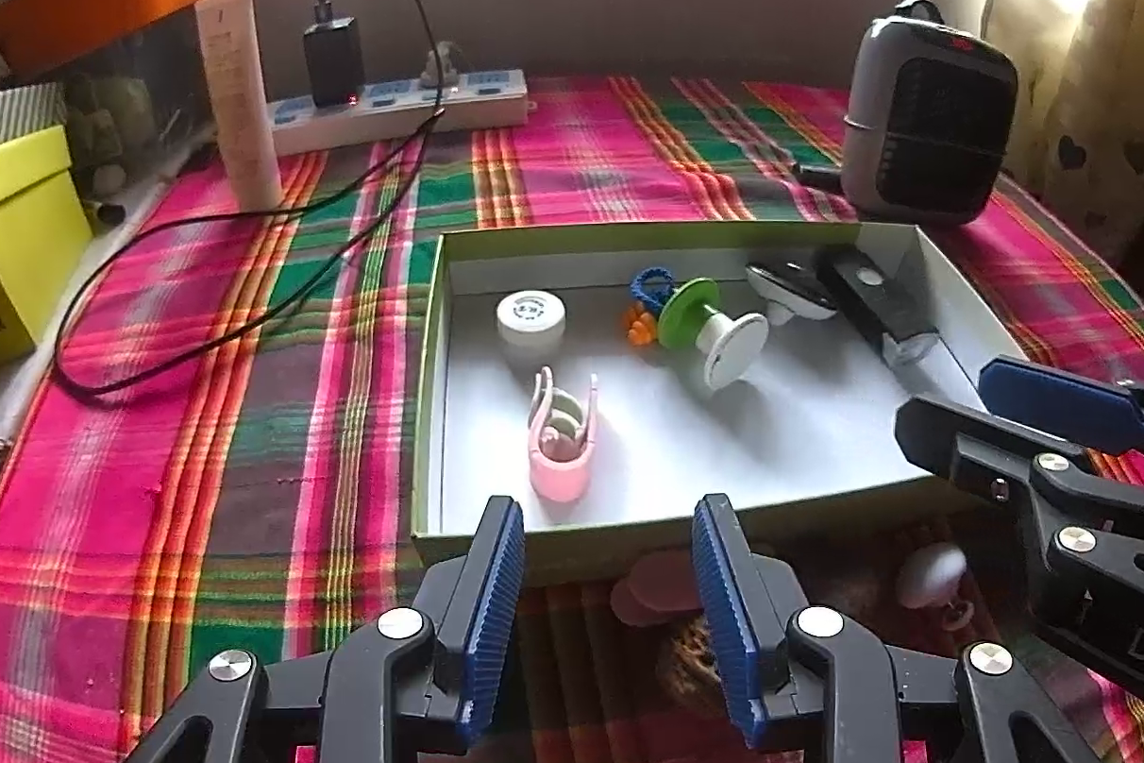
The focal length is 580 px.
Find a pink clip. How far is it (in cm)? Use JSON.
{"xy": [562, 431], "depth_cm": 19.6}
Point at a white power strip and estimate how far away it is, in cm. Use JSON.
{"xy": [489, 98], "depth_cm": 39.3}
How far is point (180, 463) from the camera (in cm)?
18.5
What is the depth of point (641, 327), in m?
0.236
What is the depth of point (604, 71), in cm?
57.1
